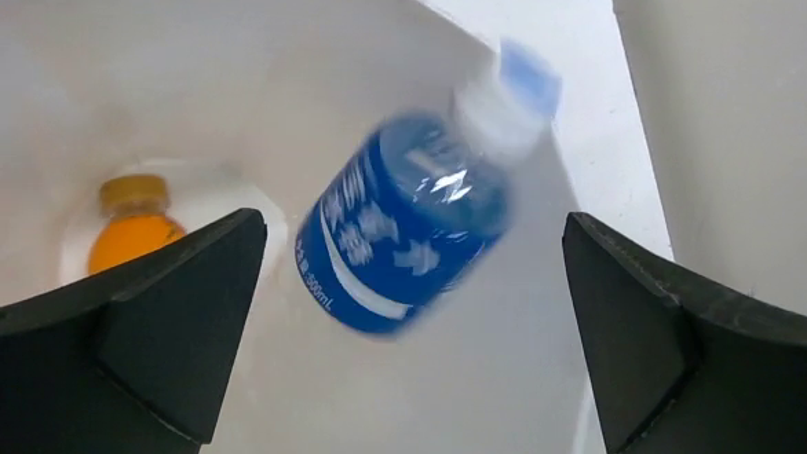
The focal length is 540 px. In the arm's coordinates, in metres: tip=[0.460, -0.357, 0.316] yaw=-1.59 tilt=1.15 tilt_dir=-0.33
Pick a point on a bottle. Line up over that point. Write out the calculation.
Bottle: pixel (417, 205)
Spot straight below the gripper: (198, 241)
Gap right in the image ~ 0.045 m
Gap up in the image ~ 0.013 m
Image right, in the arm's axes = (cos(yaw), sin(yaw)) = (cos(-1.59), sin(-1.59)) = (-0.019, -1.000)
Image up, in the arm's axes = (-sin(yaw), cos(yaw)) = (1.000, -0.019)
Move = gap right * image right + gap up * image up = 0.045 * (-0.019, -1.000) + 0.013 * (1.000, -0.019) = (0.012, -0.045) m
Goal = tip + move = (0.460, -0.357) + (0.012, -0.045) = (0.472, -0.402) m
Length of the move = sqrt(0.012**2 + (-0.045)**2) = 0.047 m
Lined up already (within 0.02 m)? 0.047 >= 0.02, so no
